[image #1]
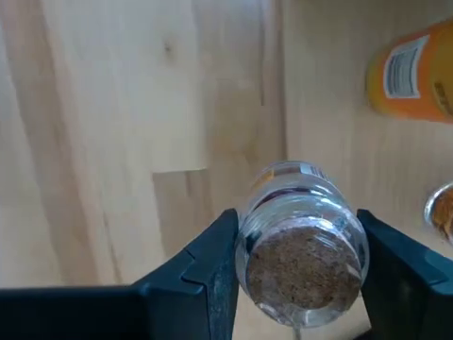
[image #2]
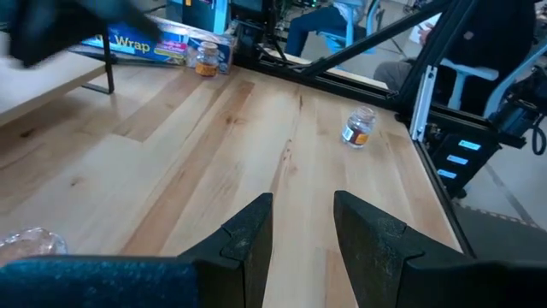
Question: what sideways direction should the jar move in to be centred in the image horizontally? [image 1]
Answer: left

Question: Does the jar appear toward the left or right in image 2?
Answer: right

